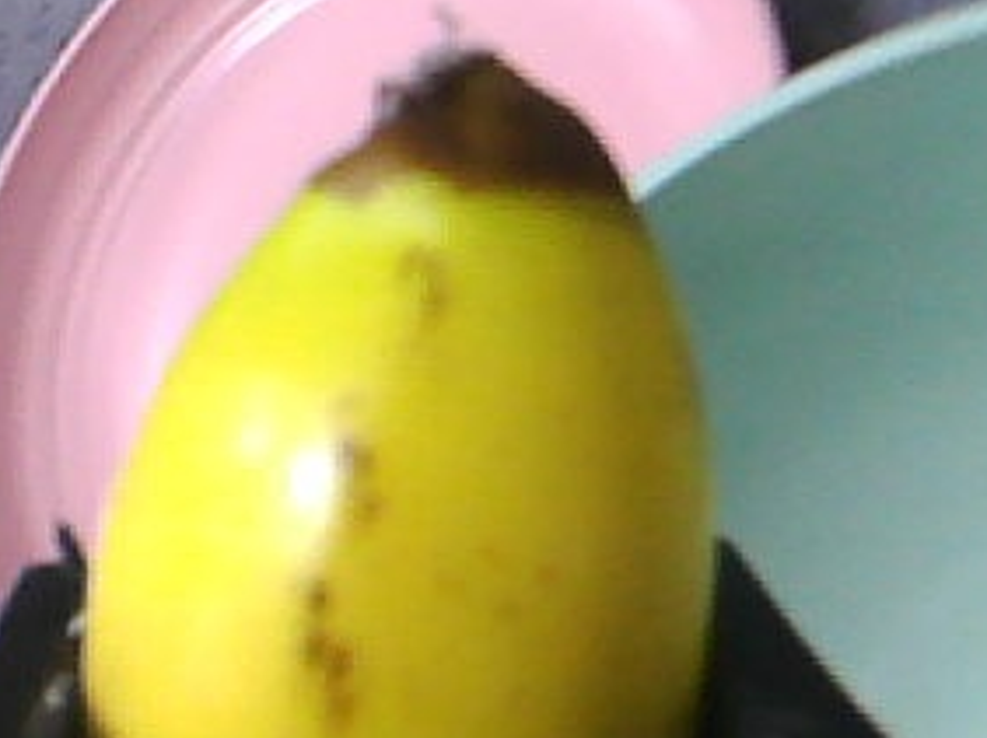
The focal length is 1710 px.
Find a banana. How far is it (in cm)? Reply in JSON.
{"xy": [393, 645], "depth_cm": 8.0}
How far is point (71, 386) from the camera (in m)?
0.392
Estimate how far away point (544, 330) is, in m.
0.086
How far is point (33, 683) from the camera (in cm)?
9.2
